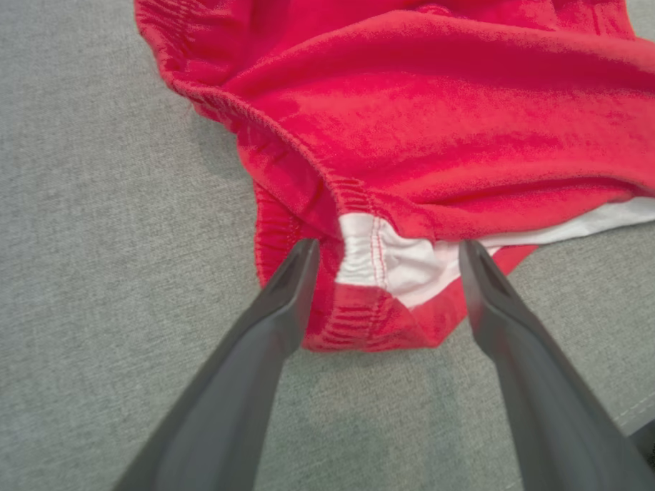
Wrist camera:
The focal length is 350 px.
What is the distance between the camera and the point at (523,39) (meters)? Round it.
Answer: 0.13
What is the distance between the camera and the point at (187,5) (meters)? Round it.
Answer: 0.13
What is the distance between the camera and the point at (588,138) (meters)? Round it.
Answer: 0.14
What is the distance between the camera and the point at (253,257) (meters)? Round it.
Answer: 0.15
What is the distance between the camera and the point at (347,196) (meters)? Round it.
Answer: 0.11
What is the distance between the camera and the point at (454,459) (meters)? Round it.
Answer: 0.13
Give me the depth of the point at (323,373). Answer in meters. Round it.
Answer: 0.14
